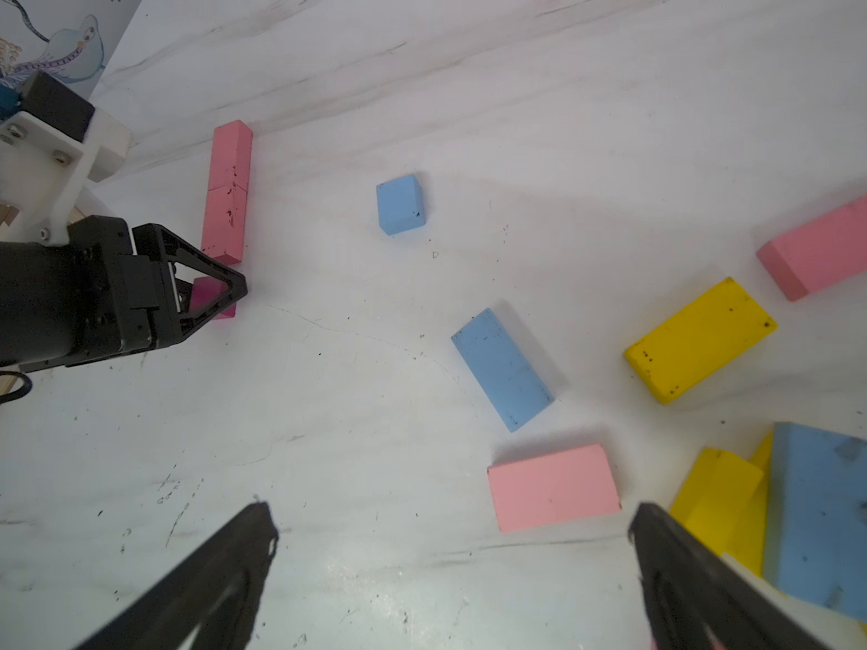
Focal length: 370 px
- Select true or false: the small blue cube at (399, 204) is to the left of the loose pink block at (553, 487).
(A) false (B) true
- (B)
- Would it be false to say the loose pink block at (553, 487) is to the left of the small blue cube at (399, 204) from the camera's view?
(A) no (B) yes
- (B)
